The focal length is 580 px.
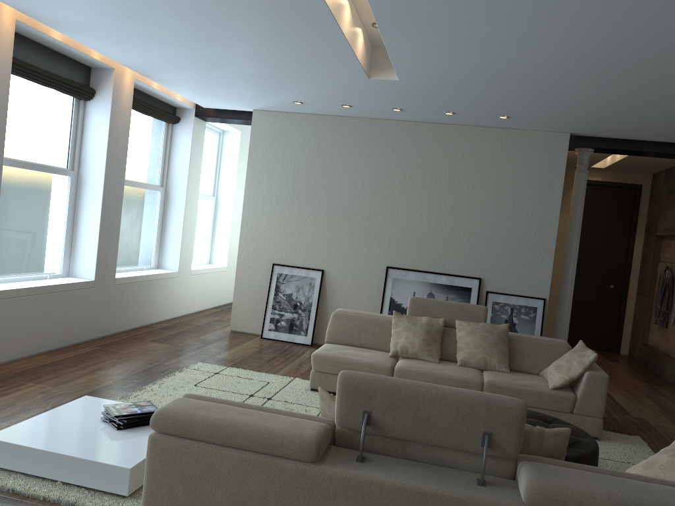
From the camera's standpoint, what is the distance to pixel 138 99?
738 centimetres

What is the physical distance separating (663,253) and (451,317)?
4.89 m

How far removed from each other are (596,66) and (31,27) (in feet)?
15.5

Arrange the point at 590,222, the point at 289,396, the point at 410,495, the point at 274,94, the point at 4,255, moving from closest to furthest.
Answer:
the point at 410,495 → the point at 289,396 → the point at 4,255 → the point at 274,94 → the point at 590,222

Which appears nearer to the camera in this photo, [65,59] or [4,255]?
[4,255]

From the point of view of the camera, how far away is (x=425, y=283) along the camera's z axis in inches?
289

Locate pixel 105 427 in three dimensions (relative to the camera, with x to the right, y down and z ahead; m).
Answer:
(-1.42, 1.07, 3.56)

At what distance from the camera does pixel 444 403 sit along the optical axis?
2.41 metres

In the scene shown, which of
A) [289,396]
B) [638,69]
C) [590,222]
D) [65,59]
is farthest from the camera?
[590,222]

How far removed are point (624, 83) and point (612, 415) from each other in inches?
127

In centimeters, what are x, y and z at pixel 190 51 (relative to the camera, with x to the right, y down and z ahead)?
(-133, -183, 532)

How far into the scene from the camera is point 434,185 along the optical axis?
7328 millimetres

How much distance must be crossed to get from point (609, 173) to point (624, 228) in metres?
0.95

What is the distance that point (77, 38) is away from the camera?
5309 mm

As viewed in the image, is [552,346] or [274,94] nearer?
[552,346]

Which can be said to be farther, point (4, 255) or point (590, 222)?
point (590, 222)

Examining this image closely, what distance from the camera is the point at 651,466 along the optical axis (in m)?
2.74

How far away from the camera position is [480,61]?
15.3 feet

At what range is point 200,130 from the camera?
850 cm

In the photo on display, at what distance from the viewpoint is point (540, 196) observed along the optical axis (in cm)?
707

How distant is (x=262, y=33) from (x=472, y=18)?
1.67 metres

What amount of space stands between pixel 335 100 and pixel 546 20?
330cm

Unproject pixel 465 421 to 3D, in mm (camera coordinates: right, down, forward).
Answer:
(524, 692, 2401)
